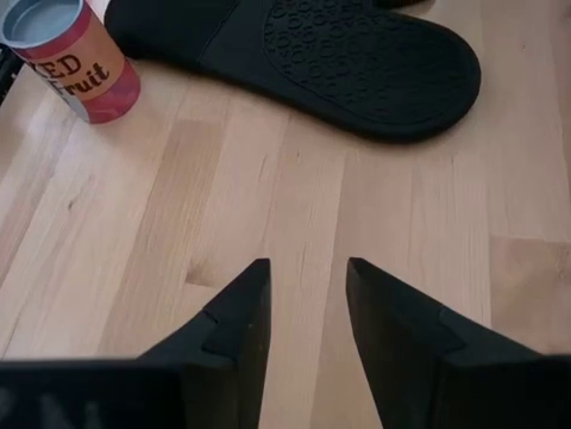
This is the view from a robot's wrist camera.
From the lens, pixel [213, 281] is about 25.1 cm away.
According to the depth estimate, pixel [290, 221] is 26.1 cm from the camera.
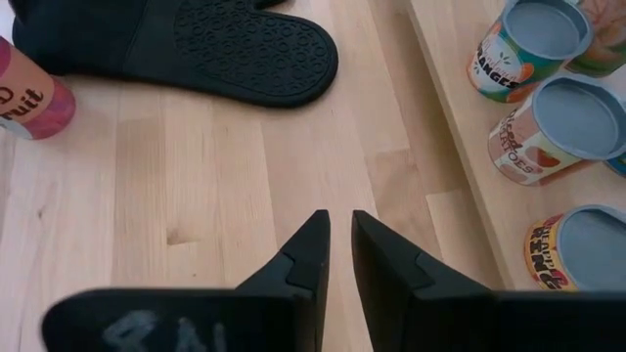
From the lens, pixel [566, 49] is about 23.2 cm away.
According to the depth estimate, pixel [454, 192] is 29.3 cm from the camera.
